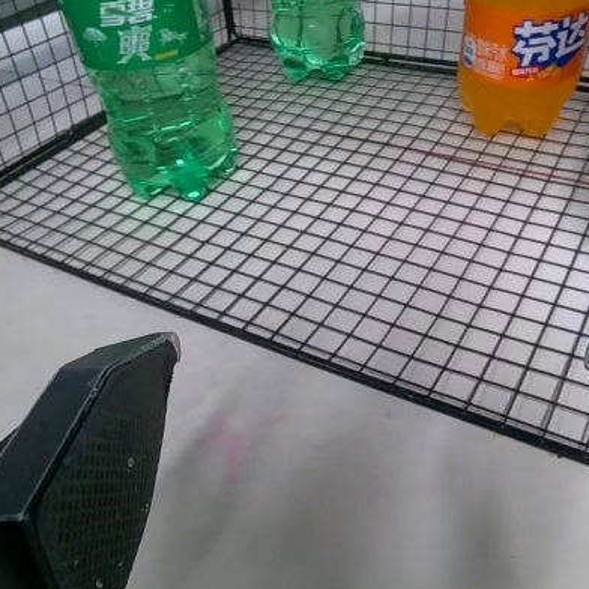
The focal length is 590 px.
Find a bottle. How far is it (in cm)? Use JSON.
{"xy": [140, 26], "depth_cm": 24.1}
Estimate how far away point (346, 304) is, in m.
0.230
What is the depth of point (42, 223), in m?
0.293
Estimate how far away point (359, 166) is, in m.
0.303
